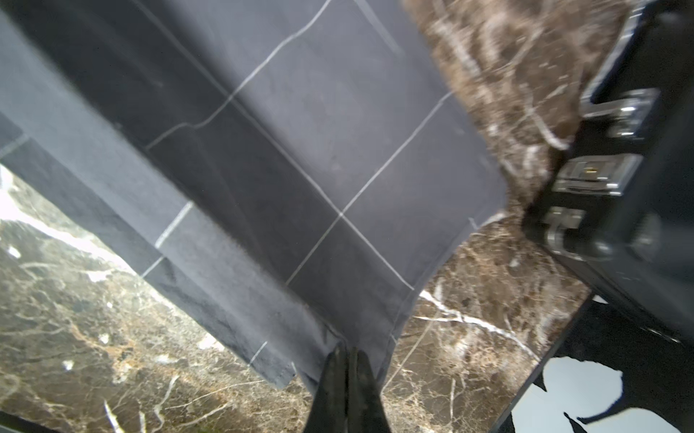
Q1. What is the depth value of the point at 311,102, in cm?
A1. Approx. 15.7 cm.

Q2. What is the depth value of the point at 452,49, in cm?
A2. Approx. 17.4 cm.

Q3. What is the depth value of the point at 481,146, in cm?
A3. Approx. 19.0 cm.

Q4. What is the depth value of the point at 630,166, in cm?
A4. Approx. 15.6 cm.

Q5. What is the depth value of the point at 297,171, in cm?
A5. Approx. 16.2 cm.

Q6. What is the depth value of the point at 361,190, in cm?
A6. Approx. 17.4 cm.

